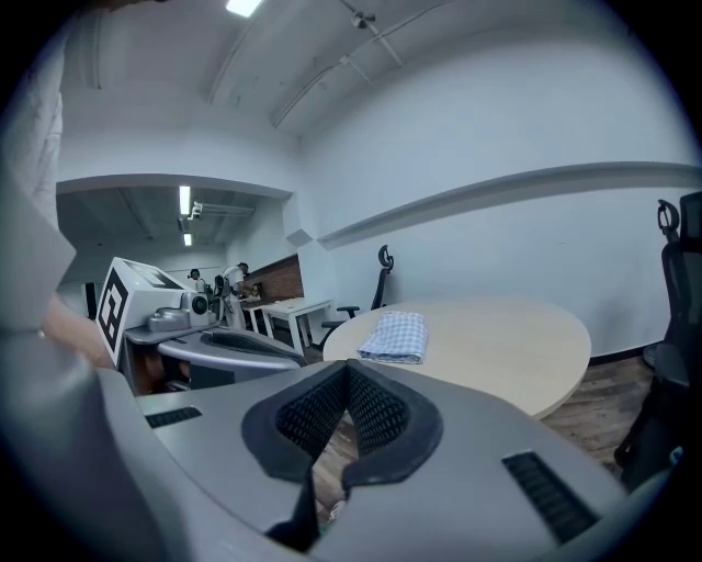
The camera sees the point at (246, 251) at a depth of 12.8 feet.
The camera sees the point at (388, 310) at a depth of 3.2 feet.
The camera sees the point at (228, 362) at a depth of 0.3 feet.
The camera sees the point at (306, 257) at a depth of 7.0 feet.
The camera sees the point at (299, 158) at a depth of 6.6 feet.
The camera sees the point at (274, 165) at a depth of 5.8 feet.
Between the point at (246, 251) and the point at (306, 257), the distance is 8.9 feet.
